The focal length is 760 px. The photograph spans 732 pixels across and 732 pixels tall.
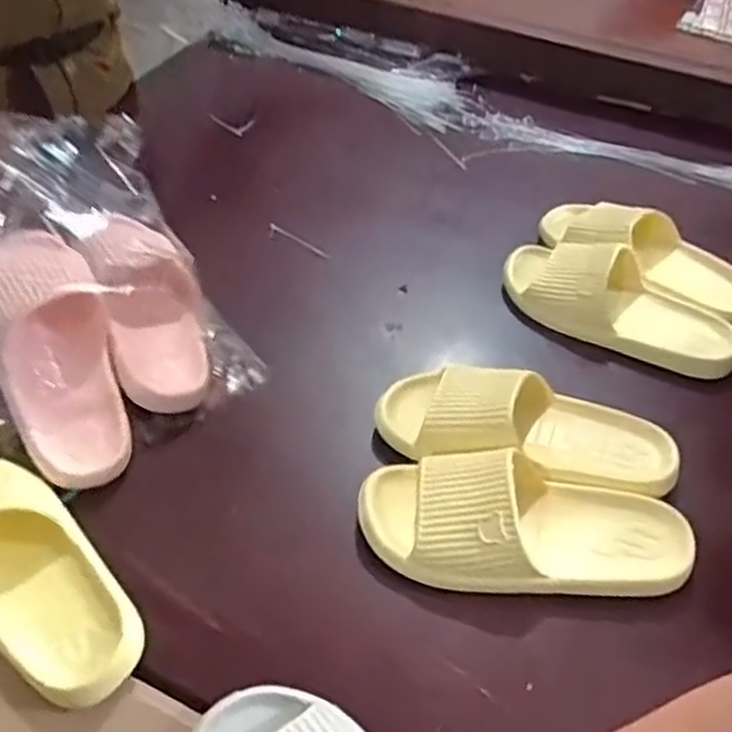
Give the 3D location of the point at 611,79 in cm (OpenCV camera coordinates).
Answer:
(34.9, -40.7, 106.3)

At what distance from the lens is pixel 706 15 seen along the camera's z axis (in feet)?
3.442

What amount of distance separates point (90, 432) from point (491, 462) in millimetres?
346

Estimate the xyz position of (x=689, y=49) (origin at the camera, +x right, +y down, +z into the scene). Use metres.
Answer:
(0.448, -0.439, 1.031)

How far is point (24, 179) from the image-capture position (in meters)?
0.781

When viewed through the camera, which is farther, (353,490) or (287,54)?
(287,54)

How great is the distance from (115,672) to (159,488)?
0.565ft

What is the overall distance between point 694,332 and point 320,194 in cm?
46.1

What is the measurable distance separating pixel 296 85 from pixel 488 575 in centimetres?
83.8

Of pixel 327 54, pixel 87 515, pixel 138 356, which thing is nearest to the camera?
pixel 87 515

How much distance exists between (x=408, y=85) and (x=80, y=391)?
0.693 m

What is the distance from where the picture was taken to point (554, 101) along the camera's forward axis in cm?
109.1

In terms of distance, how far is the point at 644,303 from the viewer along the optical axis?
779mm

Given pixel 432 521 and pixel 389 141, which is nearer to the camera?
pixel 432 521

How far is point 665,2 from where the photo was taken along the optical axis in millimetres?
1196

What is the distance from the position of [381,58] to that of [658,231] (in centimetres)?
58.6

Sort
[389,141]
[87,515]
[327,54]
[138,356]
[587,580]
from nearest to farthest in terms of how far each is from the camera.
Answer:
[587,580]
[87,515]
[138,356]
[389,141]
[327,54]

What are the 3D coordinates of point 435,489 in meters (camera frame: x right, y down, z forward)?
(0.057, 0.101, 0.618)

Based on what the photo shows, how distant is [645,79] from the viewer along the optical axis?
1.032 meters

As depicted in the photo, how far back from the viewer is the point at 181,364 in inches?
28.65

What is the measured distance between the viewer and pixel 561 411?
27.12 inches

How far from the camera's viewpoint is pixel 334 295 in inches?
32.29
